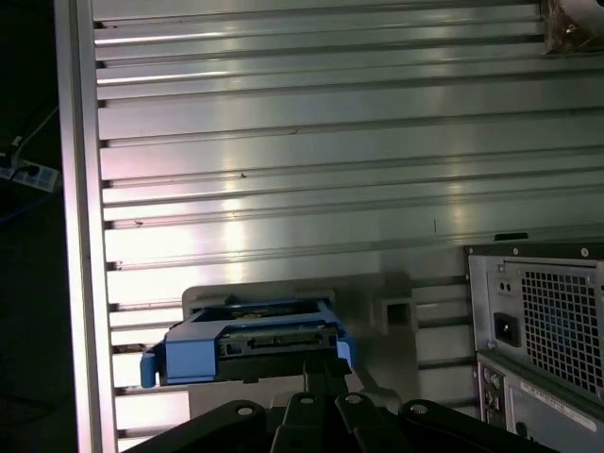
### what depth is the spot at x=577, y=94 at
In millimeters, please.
379 mm.

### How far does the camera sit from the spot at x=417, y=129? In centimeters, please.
37 cm.

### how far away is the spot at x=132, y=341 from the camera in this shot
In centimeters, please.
36 cm.

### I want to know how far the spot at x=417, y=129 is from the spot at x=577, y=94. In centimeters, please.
17 cm.

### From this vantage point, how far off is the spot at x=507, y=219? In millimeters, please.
371 mm.

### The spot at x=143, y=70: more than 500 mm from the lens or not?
Nope.

